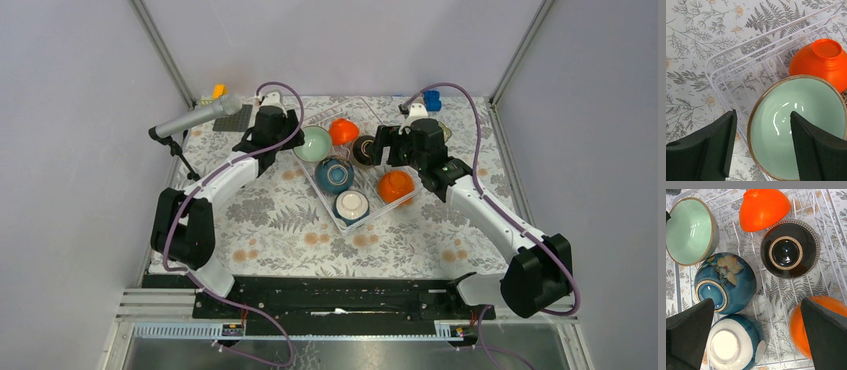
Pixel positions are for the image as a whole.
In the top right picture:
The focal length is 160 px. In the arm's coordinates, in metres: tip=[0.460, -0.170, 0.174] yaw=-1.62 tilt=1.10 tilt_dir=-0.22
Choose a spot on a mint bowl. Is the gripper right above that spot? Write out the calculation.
Mint bowl: pixel (819, 107)
Spot straight below the gripper: (757, 113)
Gap right in the picture ≈ 0.082 m
Gap up in the picture ≈ 0.010 m
Picture right, in the arm's axes = (cos(yaw), sin(yaw)) = (cos(-1.62), sin(-1.62)) = (-0.049, -0.999)
Picture up, in the arm's axes = (-sin(yaw), cos(yaw)) = (0.999, -0.049)
Move = gap right · picture right + gap up · picture up = 0.082 · (-0.049, -0.999) + 0.010 · (0.999, -0.049) = (0.006, -0.082) m
Goal = tip + move = (0.460, -0.170) + (0.006, -0.082) = (0.466, -0.252) m
Length of the move = √(0.006² + (-0.082)²) = 0.082 m
Lined up (within 0.02 m)? 0.082 ≥ 0.02, so no
